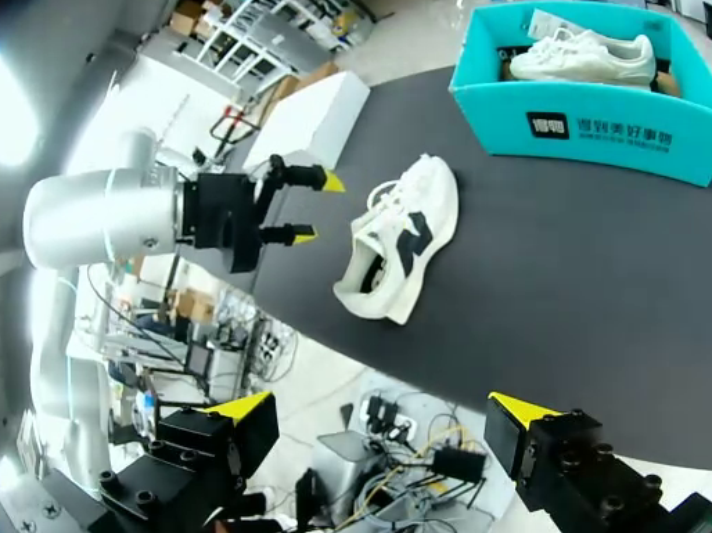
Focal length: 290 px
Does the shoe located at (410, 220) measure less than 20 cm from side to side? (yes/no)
Yes
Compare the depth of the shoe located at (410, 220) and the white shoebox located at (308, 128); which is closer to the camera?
The shoe
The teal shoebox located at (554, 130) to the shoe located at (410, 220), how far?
Approximately 25.7 cm
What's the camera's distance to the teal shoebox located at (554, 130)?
Approximately 31.2 cm
